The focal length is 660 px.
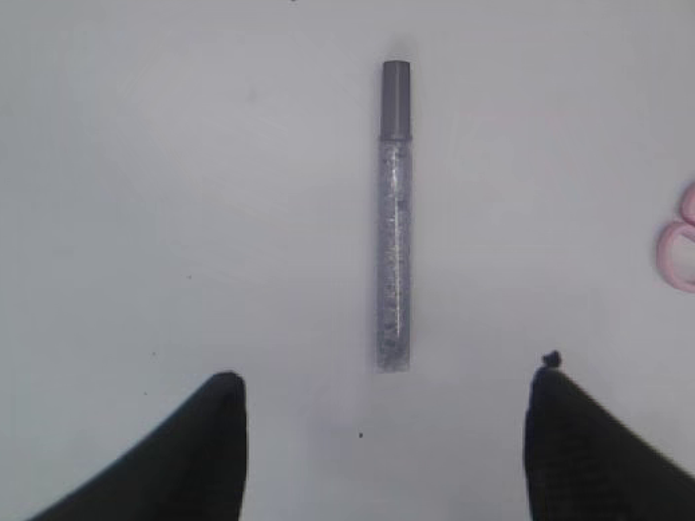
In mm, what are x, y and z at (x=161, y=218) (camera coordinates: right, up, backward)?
(-77, 17, -277)

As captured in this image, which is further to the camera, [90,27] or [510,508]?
[510,508]

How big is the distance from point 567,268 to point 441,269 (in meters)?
0.055

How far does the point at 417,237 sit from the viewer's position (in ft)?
0.921

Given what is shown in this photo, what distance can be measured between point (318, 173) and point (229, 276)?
0.188 feet

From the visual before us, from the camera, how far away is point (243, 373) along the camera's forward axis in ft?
0.931

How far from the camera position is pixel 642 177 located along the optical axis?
280mm

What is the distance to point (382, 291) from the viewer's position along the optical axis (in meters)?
0.274

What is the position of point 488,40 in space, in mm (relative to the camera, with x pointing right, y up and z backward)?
(59, 92, -274)

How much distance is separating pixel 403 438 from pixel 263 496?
0.065m

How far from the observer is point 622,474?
8.3cm

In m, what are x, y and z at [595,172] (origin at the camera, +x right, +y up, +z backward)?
(0.106, 0.038, -0.280)

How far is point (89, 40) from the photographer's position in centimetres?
27.0

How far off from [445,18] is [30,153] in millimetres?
179

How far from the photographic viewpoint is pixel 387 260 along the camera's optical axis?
27.1 centimetres

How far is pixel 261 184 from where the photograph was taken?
27.7cm

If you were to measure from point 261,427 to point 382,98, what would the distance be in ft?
0.486

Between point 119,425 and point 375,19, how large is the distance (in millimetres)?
201

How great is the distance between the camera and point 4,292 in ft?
0.914
